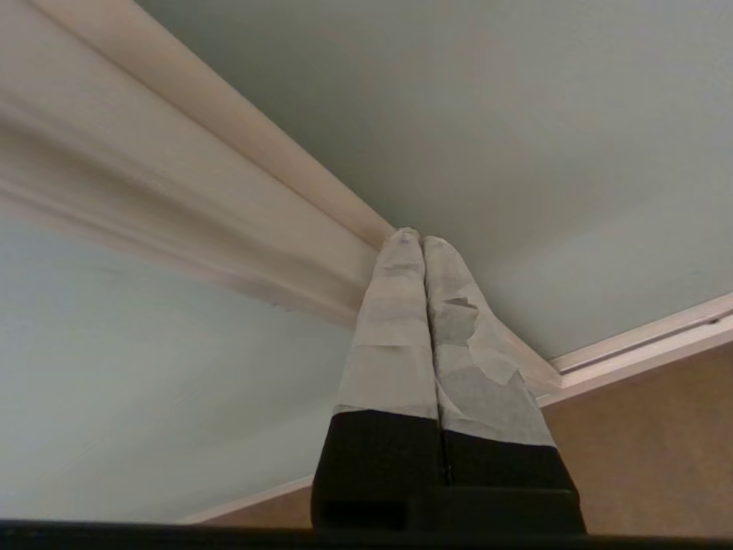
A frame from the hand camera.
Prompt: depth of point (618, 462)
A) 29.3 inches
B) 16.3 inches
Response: A) 29.3 inches

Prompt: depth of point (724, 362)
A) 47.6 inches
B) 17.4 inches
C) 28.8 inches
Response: C) 28.8 inches

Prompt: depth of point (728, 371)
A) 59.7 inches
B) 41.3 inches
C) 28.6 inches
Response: C) 28.6 inches

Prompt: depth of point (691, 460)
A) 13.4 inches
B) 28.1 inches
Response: B) 28.1 inches

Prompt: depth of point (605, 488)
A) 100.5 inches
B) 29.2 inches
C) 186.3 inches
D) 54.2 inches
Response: B) 29.2 inches

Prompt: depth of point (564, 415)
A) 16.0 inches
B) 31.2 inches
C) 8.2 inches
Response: B) 31.2 inches

